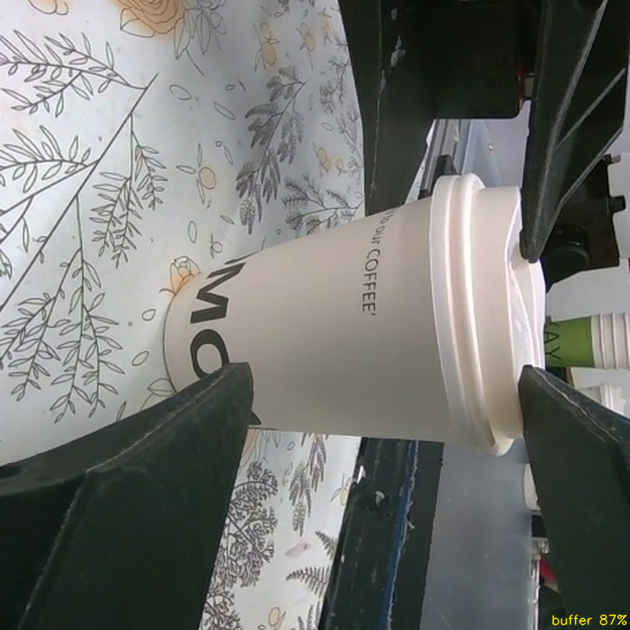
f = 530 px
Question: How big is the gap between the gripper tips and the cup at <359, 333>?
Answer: ~0.6 inches

